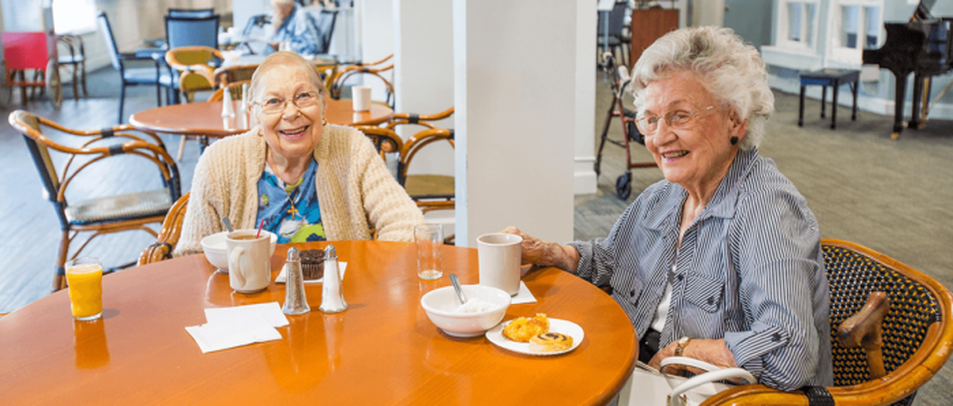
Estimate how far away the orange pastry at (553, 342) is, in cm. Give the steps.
Opposite edges: (528, 343), (573, 341)
Real size ≈ 7.0 cm
Apparent size = √((573 − 528)² + (343 − 341)²) = 45 px
Focal length ≈ 770 px
Distance = focal length × real size ÷ apparent size = 770 × 7.0 ÷ 45 = 119.8 cm
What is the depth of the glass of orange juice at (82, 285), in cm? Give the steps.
Opposite edges: (82, 257), (88, 320)
Real size ≈ 11.2 cm
Apparent size = √((88 − 82)² + (320 − 257)²) = 63 px
Distance = focal length × real size ÷ apparent size = 770 × 11.2 ÷ 63 = 136.9 cm
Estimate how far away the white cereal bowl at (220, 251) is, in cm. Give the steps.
Opposite edges: (207, 261), (276, 235)
Real size ≈ 15.3 cm
Apparent size = √((276 − 207)² + (261 − 235)²) = 74 px
Distance = focal length × real size ÷ apparent size = 770 × 15.3 ÷ 74 = 159.2 cm
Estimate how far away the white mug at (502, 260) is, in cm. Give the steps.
Opposite edges: (511, 234), (511, 296)
Real size ≈ 11.9 cm
Apparent size = 296 − 234 = 62 px
Distance = focal length × real size ÷ apparent size = 770 × 11.9 ÷ 62 = 147.8 cm
